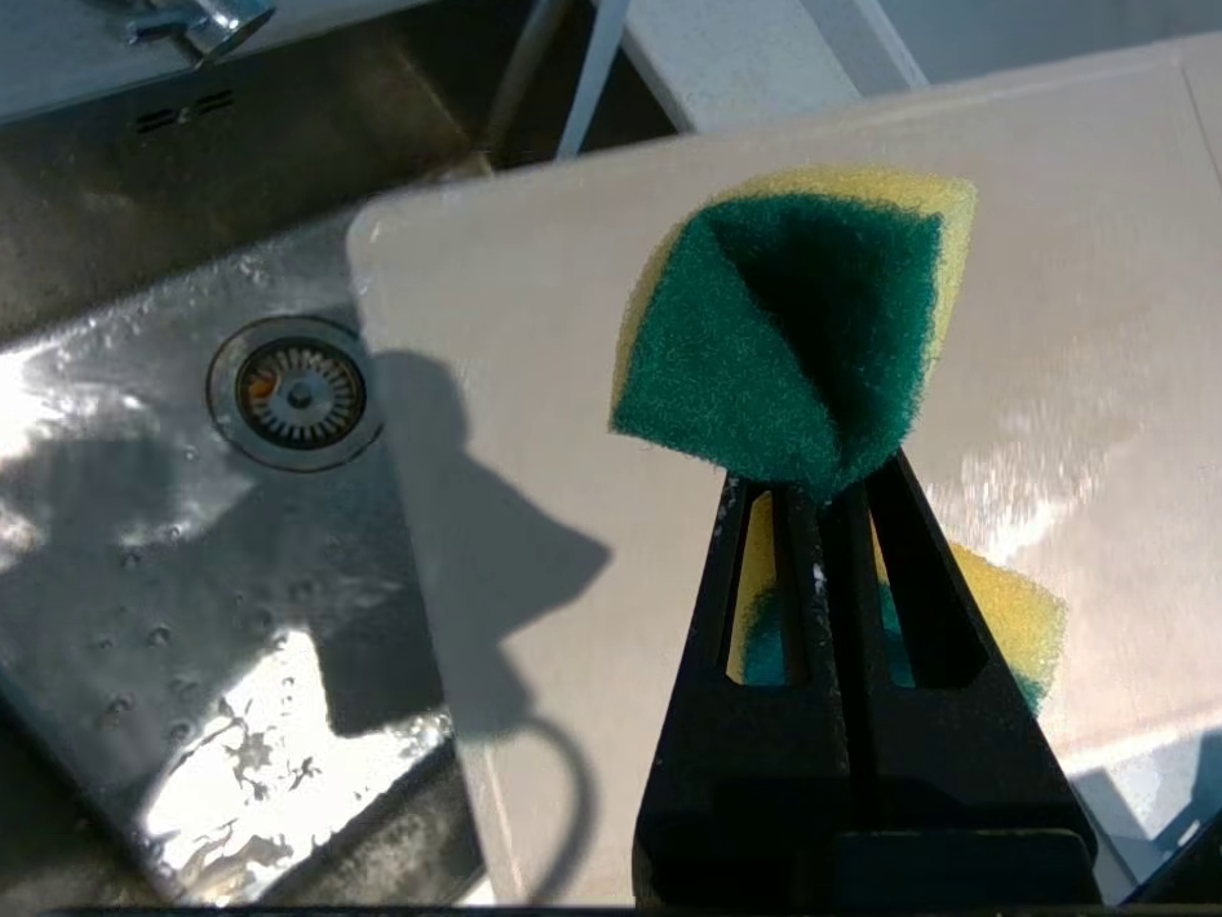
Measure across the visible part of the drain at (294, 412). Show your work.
Physical size: about 12.0 cm
Endpoints: (270, 318), (309, 470)
Apparent size = sqrt((309 - 270)^2 + (470 - 318)^2) = 157 px
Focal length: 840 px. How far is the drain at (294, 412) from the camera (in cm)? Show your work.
Distance from the camera = focal length * physical size / apparent size = 840 * 12.0 / 157 = 64.2 cm
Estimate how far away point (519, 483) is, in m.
0.28
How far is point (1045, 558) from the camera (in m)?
0.29
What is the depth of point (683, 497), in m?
0.29
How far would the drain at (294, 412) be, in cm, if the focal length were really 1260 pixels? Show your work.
Distance from the camera = focal length * physical size / apparent size = 1260 * 12.0 / 157 = 96.3 cm
